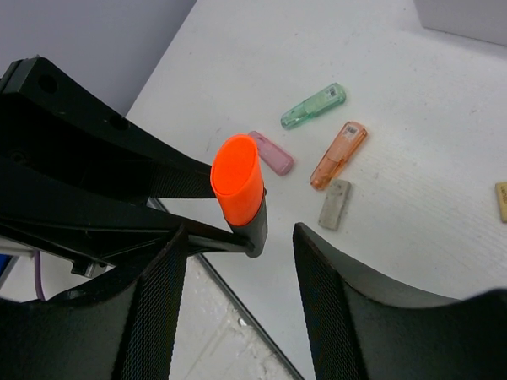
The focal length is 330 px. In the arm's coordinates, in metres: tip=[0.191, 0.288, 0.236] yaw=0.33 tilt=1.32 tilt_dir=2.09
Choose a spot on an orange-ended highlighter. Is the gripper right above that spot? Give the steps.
Orange-ended highlighter: pixel (235, 172)
Going straight down, the gripper lands at: (381, 271)
Offset right in the image ≈ 0.020 m (measured parallel to the ground, though from here the point appears left of the landing spot)
Offset up in the image ≈ 0.010 m
Image right, in the arm's axes = (cos(yaw), sin(yaw)) = (cos(0.33), sin(0.33)) = (0.946, 0.324)
Image up, in the arm's axes = (-sin(yaw), cos(yaw)) = (-0.324, 0.946)
Move = offset right × image right + offset up × image up = 0.020 × (0.946, 0.324) + 0.010 × (-0.324, 0.946) = (0.016, 0.016) m
New position = tip + move = (0.191, 0.288) + (0.016, 0.016) = (0.207, 0.304) m
Distance to move = √(0.016² + 0.016²) = 0.023 m
Lined up (within 0.02 m)? 0.023 ≥ 0.02, so no
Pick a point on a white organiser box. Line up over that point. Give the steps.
White organiser box: pixel (466, 6)
Going straight down, the gripper lands at: (381, 271)
Offset right in the image ≈ 0.121 m
Offset up in the image ≈ 0.215 m
Image right, in the arm's axes = (cos(yaw), sin(yaw)) = (cos(0.33), sin(0.33)) = (0.946, 0.324)
Image up, in the arm's axes = (-sin(yaw), cos(yaw)) = (-0.324, 0.946)
Move = offset right × image right + offset up × image up = 0.121 × (0.946, 0.324) + 0.215 × (-0.324, 0.946) = (0.045, 0.243) m
New position = tip + move = (0.191, 0.288) + (0.045, 0.243) = (0.236, 0.531) m
Distance to move = √(0.045² + 0.243²) = 0.247 m
Lined up before moving (within 0.02 m)? 0.247 ≥ 0.02, so no
